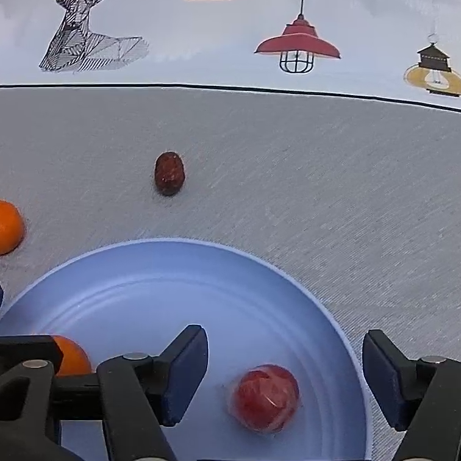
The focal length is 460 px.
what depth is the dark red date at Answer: 30.3 centimetres
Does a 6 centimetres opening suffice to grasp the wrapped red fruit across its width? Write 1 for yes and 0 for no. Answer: 1
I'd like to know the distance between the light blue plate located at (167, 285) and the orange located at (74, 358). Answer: 7.1 centimetres
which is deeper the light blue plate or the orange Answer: the light blue plate
